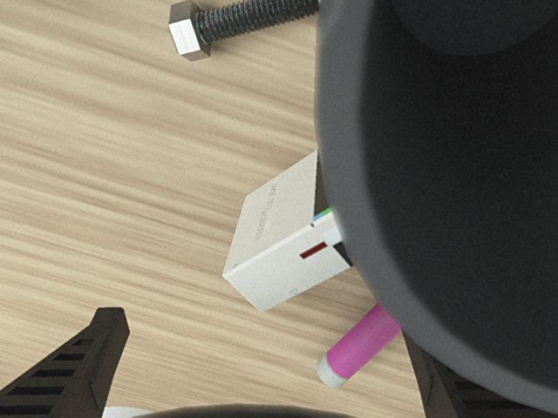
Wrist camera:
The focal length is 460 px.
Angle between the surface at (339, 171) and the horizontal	0°
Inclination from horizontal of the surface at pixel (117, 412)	90°
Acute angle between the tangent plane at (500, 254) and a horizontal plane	83°
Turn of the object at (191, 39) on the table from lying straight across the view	15°
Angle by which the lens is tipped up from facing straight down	33°
